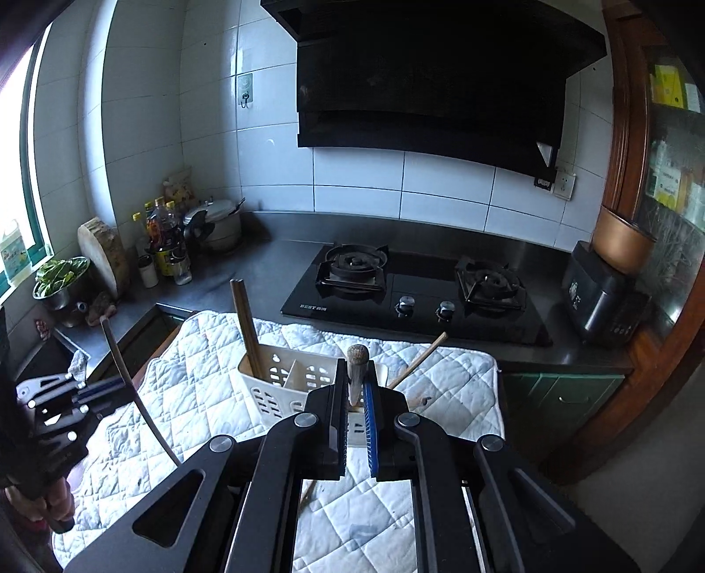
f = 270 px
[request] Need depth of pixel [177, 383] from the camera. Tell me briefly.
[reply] Depth: 46.1 centimetres.
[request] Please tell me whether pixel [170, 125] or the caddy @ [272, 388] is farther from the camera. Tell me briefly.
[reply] Probably pixel [170, 125].
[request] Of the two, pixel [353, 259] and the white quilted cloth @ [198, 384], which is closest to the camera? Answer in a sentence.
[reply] The white quilted cloth @ [198, 384] is closest.
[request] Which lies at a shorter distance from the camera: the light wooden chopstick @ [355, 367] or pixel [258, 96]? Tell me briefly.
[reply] the light wooden chopstick @ [355, 367]
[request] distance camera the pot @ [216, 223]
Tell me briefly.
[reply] 89.2 centimetres.
